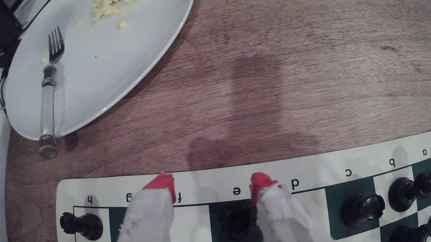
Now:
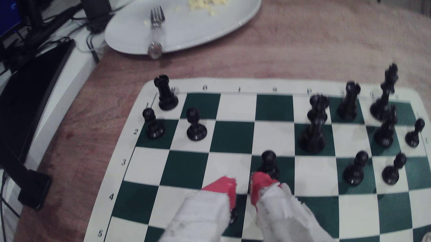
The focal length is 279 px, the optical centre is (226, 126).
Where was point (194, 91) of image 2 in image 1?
[117, 204]
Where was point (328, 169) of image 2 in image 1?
out of view
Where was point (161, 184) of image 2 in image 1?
out of view
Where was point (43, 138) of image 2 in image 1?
out of view
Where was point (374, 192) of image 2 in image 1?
out of view
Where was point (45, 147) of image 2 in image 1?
out of view
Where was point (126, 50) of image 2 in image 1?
[24, 130]
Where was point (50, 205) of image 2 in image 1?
out of view
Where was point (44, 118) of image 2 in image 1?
out of view
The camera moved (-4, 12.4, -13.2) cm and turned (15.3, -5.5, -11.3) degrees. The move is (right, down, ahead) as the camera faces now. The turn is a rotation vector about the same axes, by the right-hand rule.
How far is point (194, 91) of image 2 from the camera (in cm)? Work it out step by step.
Same point in image 1: (117, 204)
Lens distortion: too large to triangulate
Depth by eye ≈ 29.6 cm
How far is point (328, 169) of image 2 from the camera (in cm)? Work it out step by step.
Same point in image 1: out of view, so can't triangulate
Depth by eye ≈ 21.5 cm
